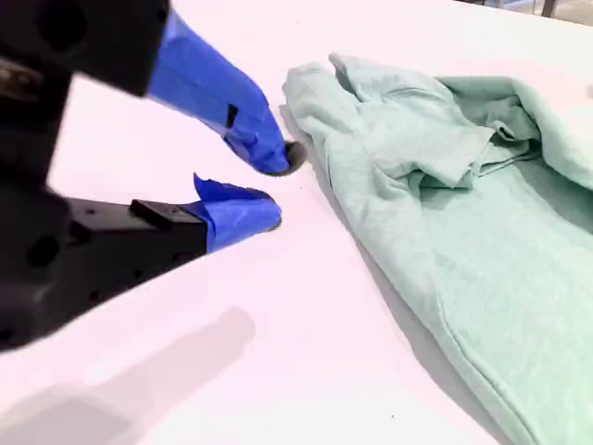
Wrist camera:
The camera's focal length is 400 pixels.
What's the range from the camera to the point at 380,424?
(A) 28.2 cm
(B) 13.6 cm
(B) 13.6 cm
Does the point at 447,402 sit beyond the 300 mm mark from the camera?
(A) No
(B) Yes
(A) No
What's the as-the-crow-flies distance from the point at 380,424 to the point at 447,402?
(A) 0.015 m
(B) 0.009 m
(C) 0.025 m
(C) 0.025 m
